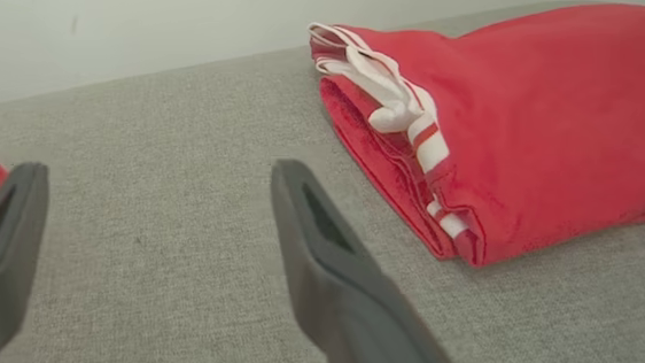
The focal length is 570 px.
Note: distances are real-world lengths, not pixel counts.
The Euclidean distance from the spot at pixel (x=246, y=76) to the spot at pixel (x=519, y=47) measures 0.16 m.
The Euclidean distance from the spot at pixel (x=84, y=23) to the spot at pixel (x=281, y=112) measures 0.29 m.
The Euclidean distance from the spot at pixel (x=228, y=123) to the spot at pixel (x=133, y=112) measures 0.07 m.
Seen from the camera, the spot at pixel (x=246, y=76) lies at a depth of 0.36 m.
The estimated depth of the spot at pixel (x=228, y=123) from the camera is 0.31 m.
Of the spot at pixel (x=84, y=23) and the spot at pixel (x=281, y=112), the lower depth value goes to the spot at pixel (x=281, y=112).
